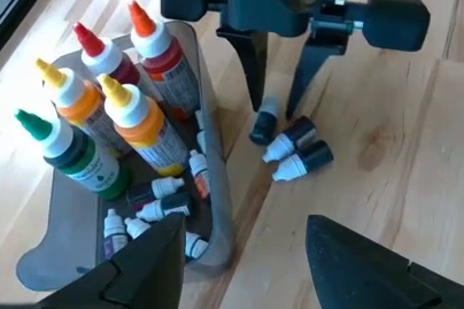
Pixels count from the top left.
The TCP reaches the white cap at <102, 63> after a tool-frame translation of 9.6 cm to the left, 3.4 cm up and 18.8 cm forward.
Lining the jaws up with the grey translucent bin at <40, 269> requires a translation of 12.9 cm to the left and 9.2 cm down.
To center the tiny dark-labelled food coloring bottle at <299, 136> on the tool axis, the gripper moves 5.3 cm to the right and 2.1 cm down.
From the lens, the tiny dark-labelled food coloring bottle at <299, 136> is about 29.4 cm away.
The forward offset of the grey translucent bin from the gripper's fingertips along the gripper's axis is 11.1 cm.
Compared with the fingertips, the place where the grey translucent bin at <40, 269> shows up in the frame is lower.
